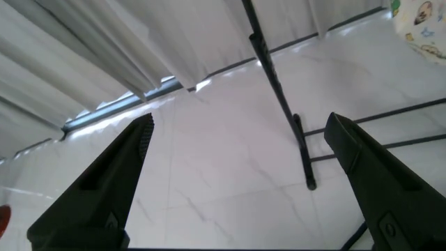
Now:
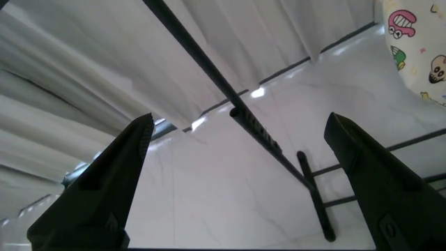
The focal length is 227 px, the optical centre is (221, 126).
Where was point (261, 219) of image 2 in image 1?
[252, 170]
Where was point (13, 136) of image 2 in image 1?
[23, 71]
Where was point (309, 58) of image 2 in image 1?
[317, 34]
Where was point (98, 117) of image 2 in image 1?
[110, 62]
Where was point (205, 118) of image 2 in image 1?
[210, 81]
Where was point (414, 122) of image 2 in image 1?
[401, 97]
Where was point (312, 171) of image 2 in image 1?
[304, 131]
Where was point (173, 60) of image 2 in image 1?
[189, 15]
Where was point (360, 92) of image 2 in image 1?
[358, 68]
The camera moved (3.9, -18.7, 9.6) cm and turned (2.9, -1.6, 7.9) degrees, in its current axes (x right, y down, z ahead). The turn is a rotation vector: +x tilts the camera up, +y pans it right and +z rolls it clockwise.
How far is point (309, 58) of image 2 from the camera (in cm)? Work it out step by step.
Match in image 1: (317, 34)
Lens distortion: small
With the camera's turn undone = (317, 34) rotated by (-2.9, 1.6, -7.9) degrees = (310, 34)
Shift in y = 34 - 58 = -24 px
Pixels from centre = 34 - 126 = -92 px
Depth = (focal length * move down - pixels from centre * move ahead) / shift = (227 * (-18.7) - (-92) * 9.6) / (-24) = (-4244.9 - (-883.2)) / (-24) = -3361.7 / (-24) = 140.1 cm
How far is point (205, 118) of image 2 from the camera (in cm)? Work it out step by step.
Match in image 1: (210, 81)
Lens distortion: small
With the camera's turn undone = (210, 81) rotated by (-2.9, 1.6, -7.9) degrees = (211, 94)
Shift in y = 94 - 118 = -24 px
Pixels from centre = 94 - 126 = -32 px
Depth = (focal length * move down - pixels from centre * move ahead) / shift = (227 * (-18.7) - (-32) * 9.6) / (-24) = (-4244.9 - (-307.2)) / (-24) = -3937.7 / (-24) = 164.1 cm
